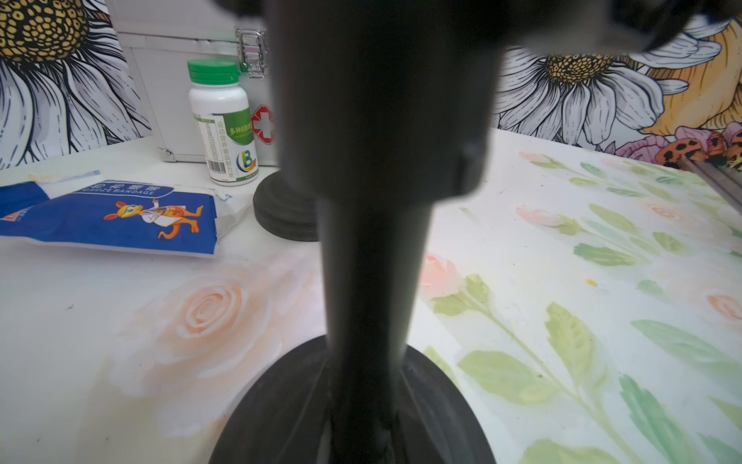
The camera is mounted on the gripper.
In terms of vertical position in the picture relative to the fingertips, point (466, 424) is further down.
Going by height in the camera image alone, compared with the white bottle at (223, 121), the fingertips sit lower.
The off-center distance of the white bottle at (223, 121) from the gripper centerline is 0.132 meters to the left.
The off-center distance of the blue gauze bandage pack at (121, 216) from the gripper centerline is 0.164 meters to the left.
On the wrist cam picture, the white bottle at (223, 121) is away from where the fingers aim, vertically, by 0.058 meters up.
